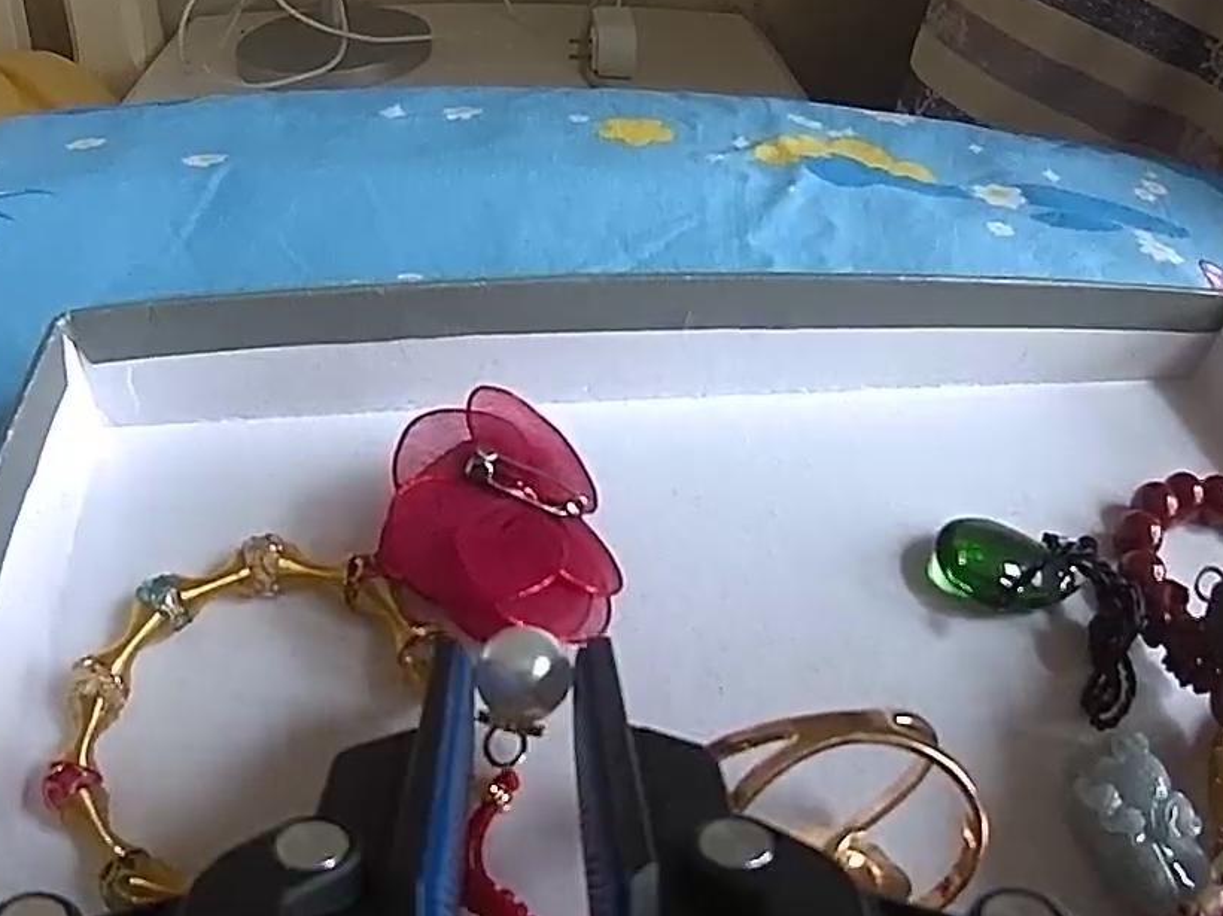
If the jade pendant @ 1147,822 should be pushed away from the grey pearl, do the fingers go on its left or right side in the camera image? left
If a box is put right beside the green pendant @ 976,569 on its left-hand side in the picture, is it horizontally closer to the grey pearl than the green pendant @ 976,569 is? yes
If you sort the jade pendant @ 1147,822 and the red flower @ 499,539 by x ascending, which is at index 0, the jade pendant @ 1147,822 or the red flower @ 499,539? the red flower
